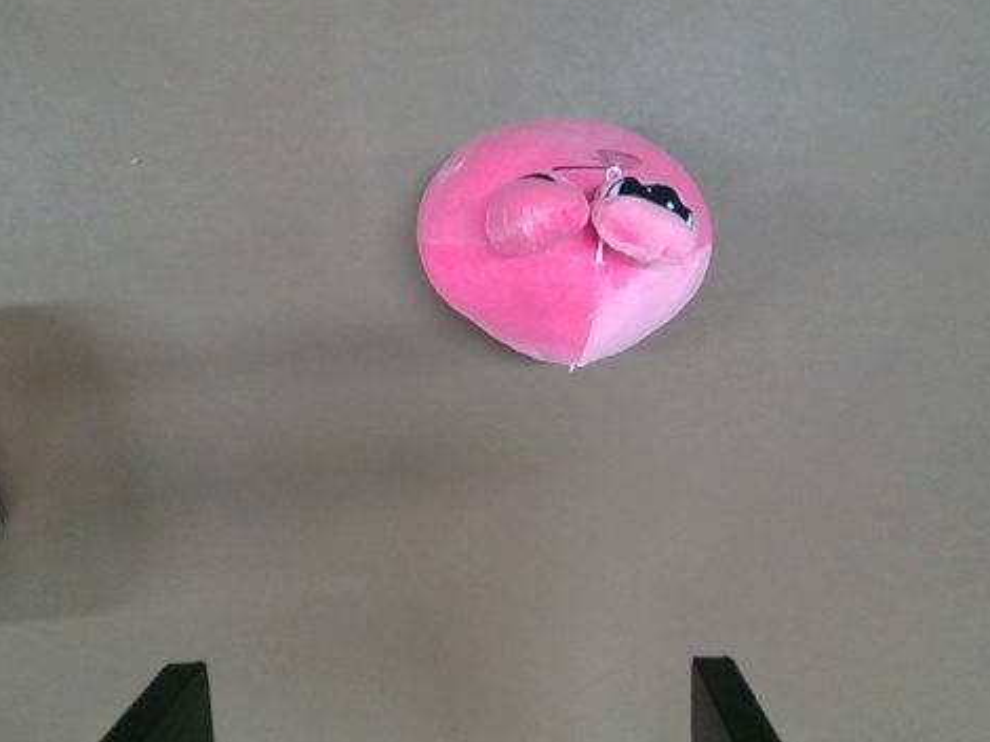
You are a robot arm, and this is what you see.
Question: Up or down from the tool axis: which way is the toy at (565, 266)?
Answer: up

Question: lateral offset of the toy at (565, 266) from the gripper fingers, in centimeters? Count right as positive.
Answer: +4.6

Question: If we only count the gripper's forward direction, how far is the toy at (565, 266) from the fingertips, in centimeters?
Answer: 29.8

